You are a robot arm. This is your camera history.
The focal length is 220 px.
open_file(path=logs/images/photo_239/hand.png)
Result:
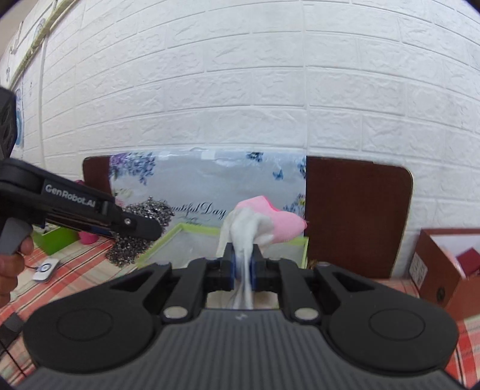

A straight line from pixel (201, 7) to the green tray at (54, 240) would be 0.730 metres long.
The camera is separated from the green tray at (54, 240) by 0.481 metres.
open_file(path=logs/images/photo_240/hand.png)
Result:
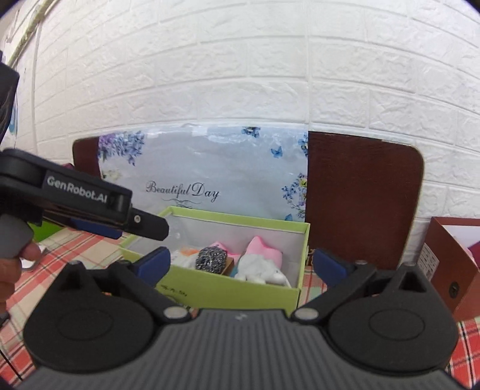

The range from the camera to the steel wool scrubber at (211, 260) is 0.318 metres.
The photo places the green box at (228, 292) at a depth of 0.259 metres.
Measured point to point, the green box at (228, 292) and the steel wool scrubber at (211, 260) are 0.070 metres apart.
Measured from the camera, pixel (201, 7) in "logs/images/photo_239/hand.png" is 0.353 metres away.
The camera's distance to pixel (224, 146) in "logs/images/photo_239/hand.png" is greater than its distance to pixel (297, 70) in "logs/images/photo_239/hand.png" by 0.083 metres.
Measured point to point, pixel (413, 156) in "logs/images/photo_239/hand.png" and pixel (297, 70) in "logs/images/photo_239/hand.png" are 0.273 metres apart.
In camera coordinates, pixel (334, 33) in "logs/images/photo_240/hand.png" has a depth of 0.273 metres.
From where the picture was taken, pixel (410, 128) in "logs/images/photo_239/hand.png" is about 0.314 metres away.
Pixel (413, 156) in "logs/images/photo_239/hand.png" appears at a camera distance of 0.326 metres.
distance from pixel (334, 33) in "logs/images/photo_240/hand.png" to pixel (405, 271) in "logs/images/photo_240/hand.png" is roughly 0.371 metres
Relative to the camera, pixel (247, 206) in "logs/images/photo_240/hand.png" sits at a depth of 0.395 metres.
